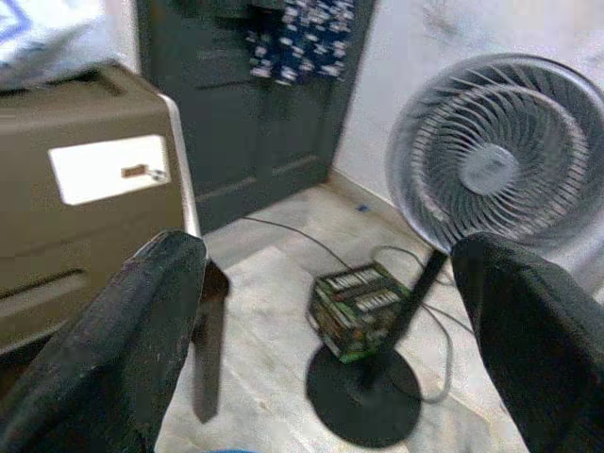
Input: Which of the standing fan @ column 490, row 169 and the dark cabinet @ column 263, row 94 is at the front, depth-wise?
Output: The standing fan.
Input: Which of the small dark green box @ column 358, row 308 and the pale label @ column 109, row 169 is at the front, depth-wise?
Output: The pale label.
Input: Which of point column 92, row 216 and point column 197, row 410 is at the front, depth-wise?
Output: Point column 92, row 216.
Input: Which of point column 467, row 262 and point column 31, row 172 is at the front, depth-wise?
Output: Point column 467, row 262.
Input: Which of point column 498, row 379 and point column 21, row 312 is at the front, depth-wise?
Output: Point column 498, row 379.
